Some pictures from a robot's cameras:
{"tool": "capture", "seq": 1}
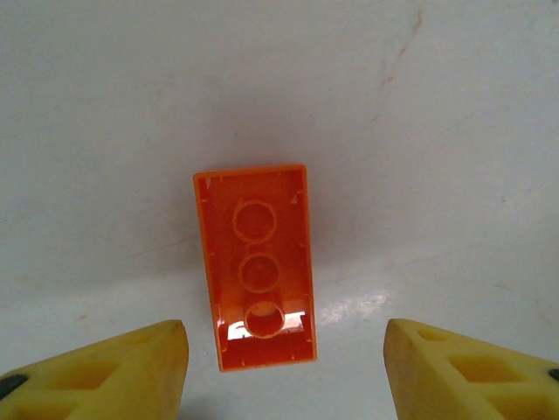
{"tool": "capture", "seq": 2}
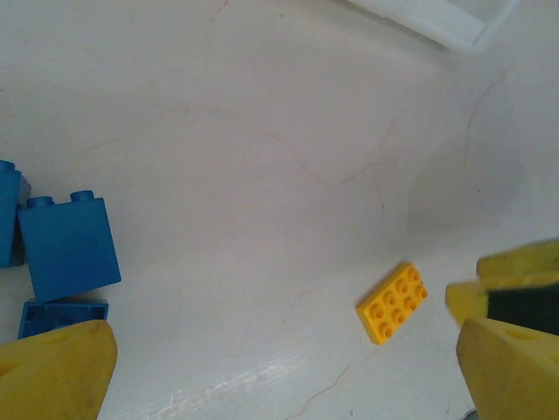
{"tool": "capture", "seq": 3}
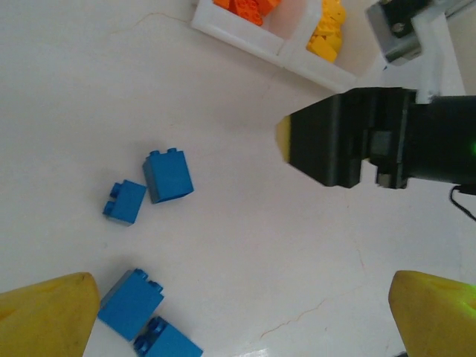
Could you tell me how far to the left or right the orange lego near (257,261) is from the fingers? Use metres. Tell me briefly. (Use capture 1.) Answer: 0.008 meters left.
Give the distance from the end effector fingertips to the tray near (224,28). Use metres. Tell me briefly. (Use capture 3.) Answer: Around 0.295 meters, I'd say.
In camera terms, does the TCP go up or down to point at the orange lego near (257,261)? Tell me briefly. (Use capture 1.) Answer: Up, in the camera frame.
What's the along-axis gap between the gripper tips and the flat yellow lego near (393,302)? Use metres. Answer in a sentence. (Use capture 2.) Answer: It's 0.133 meters.
